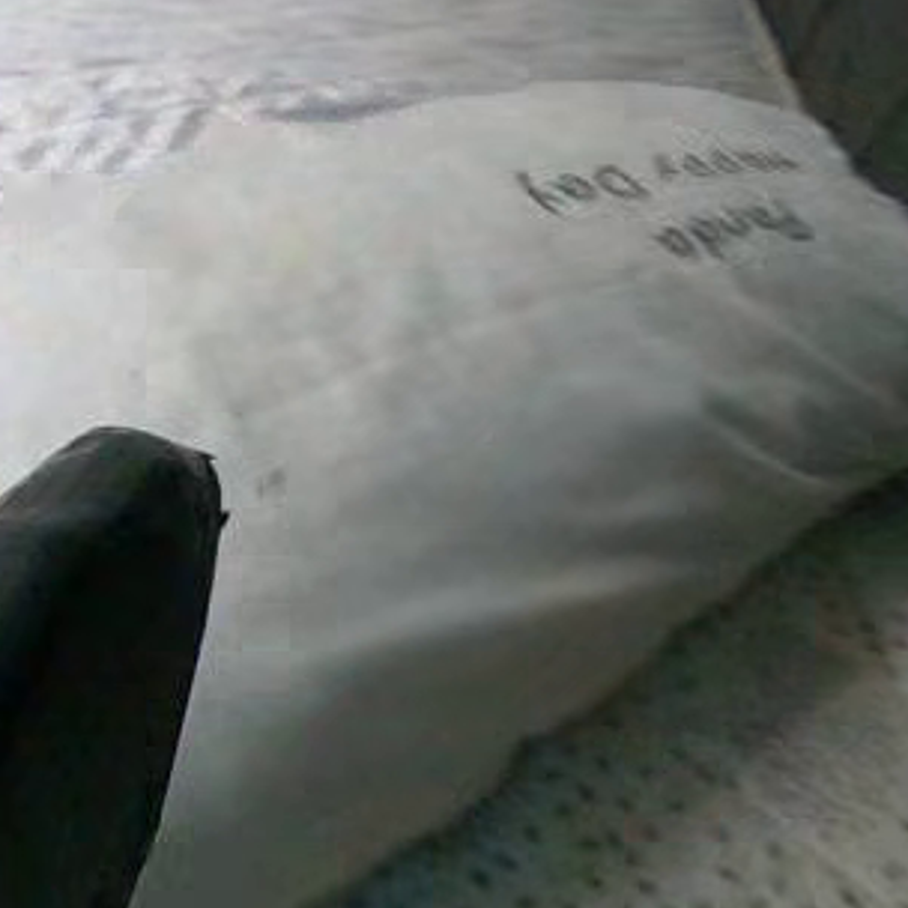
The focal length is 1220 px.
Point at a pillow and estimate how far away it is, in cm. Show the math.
Location: (533, 359)
Endpoints: (34, 197), (488, 786)
Span in pixels = sqrt((488 - 34)^2 + (786 - 197)^2) = 744 px
True span ≈ 27.1 cm
Depth = focal length * true span / span in pixels = 1220 * 27.1 / 744 = 44.4 cm
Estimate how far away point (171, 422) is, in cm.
35.6
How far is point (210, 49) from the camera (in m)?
1.028
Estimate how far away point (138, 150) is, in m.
0.855
